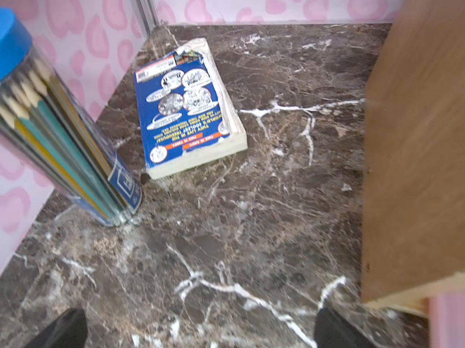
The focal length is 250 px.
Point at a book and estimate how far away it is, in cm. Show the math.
Location: (193, 132)
Endpoints: (140, 121), (227, 91)
Apparent size = √((227 - 140)² + (121 - 91)²) = 92 px
Actual size ≈ 12.6 cm
Depth = focal length · actual size / apparent size = 250 · 12.6 / 92 = 34.2 cm
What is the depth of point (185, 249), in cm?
27.1
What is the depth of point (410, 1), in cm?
22.9
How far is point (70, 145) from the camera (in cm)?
19.9
